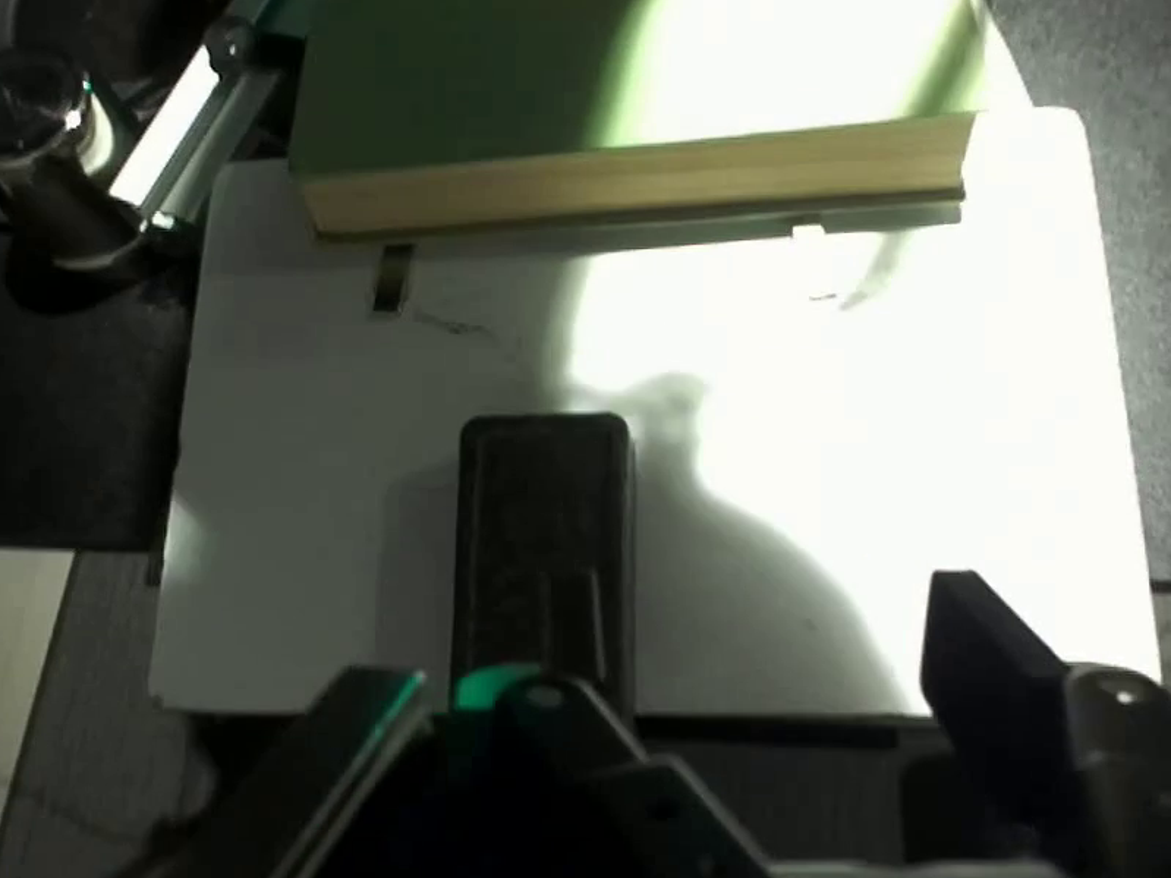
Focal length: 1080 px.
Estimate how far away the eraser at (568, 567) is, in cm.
32.5
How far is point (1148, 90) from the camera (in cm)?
43.2
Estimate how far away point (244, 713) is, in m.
0.333
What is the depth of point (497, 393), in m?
0.354
